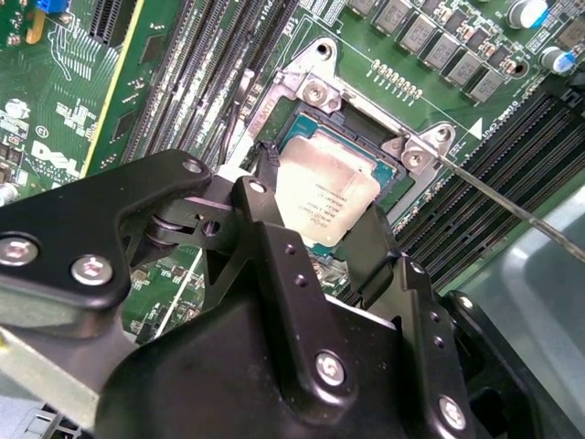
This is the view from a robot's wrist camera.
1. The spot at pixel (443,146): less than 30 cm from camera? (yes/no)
Yes
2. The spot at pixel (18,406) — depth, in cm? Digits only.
21.4
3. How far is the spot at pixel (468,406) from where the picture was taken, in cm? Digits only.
7.4
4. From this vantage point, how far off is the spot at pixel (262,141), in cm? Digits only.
14.4
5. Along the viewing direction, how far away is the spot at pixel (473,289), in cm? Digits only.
17.5
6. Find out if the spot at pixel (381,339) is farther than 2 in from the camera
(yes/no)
Yes
